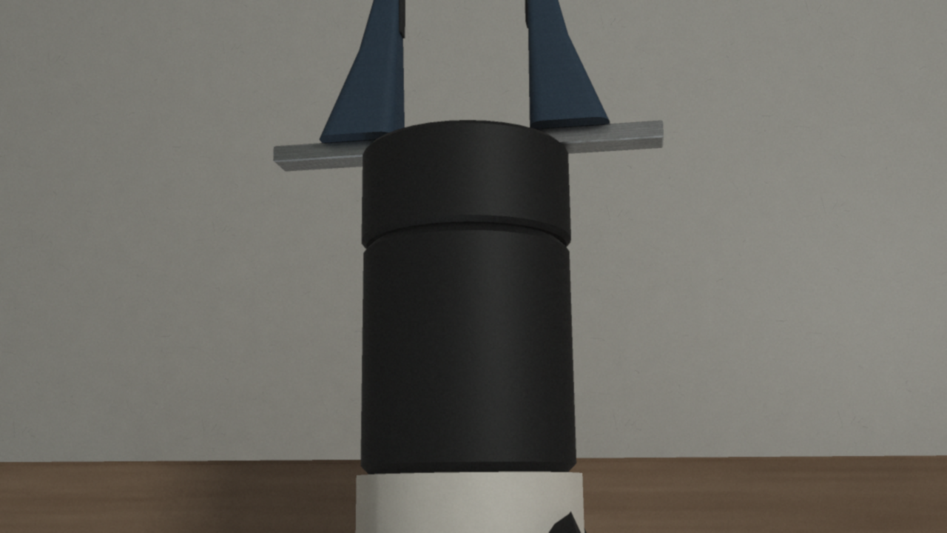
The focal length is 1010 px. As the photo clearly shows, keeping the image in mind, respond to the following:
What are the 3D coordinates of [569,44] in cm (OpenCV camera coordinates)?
(3.2, -7.5, 34.1)

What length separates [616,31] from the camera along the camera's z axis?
48.82 inches

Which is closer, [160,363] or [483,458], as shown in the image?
[483,458]

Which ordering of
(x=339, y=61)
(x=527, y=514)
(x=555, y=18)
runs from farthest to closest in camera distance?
(x=339, y=61) → (x=555, y=18) → (x=527, y=514)

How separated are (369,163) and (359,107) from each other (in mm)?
27

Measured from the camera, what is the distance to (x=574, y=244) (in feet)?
3.91

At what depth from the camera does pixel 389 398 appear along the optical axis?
0.996 feet

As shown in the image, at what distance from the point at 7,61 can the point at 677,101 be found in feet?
2.91

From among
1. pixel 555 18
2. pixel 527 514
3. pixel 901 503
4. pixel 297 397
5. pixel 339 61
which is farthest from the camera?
pixel 339 61

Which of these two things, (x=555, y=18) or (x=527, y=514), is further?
(x=555, y=18)

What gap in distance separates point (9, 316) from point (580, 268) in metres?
0.72

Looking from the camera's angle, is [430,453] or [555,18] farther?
[555,18]

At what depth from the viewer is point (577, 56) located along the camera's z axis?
1.116ft

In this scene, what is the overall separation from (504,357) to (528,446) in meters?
0.03

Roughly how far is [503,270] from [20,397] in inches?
43.96

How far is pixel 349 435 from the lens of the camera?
1.18m

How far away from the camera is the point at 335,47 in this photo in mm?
1290

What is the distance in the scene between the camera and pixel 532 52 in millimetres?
343

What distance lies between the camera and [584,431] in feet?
3.75

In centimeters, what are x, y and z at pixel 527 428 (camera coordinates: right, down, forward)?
(1.6, 4.8, 29.7)

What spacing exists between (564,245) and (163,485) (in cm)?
24.9

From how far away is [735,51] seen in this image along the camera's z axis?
121.3 cm

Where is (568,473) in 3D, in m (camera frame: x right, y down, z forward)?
(0.029, 0.062, 0.304)
